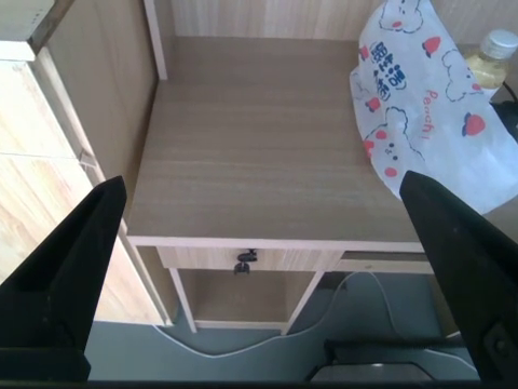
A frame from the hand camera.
- For a narrow frame that holds only half the photo, left or right, which half should go in so the white plastic shopping bag near (431, 129) is excluded?
- left
- If this photo were rotated 90 degrees clockwise, would the white plastic shopping bag near (431, 129) end up nearer the bottom or top?
- bottom
